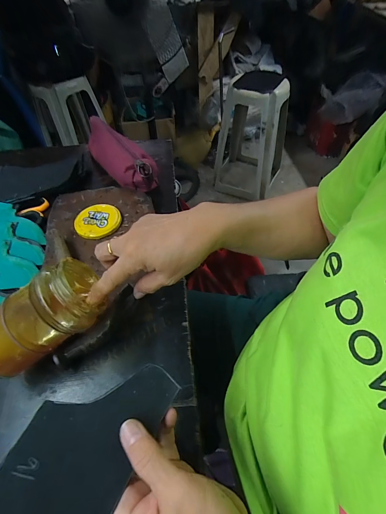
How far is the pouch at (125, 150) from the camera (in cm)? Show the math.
Edges: (89, 120), (156, 186)
Actual size ≈ 18.4 cm
Size in pixels = √((156 - 89)² + (186 - 120)²) = 94 px
Focal length ≈ 270 px
Distance = focal length × actual size / size in pixels = 270 × 18.4 / 94 = 52.9 cm
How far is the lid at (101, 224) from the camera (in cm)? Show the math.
Edges: (73, 222), (122, 222)
Actual size ≈ 7.8 cm
Size in pixels = 122 - 73 = 49 px
Distance = focal length × actual size / size in pixels = 270 × 7.8 / 49 = 43.0 cm
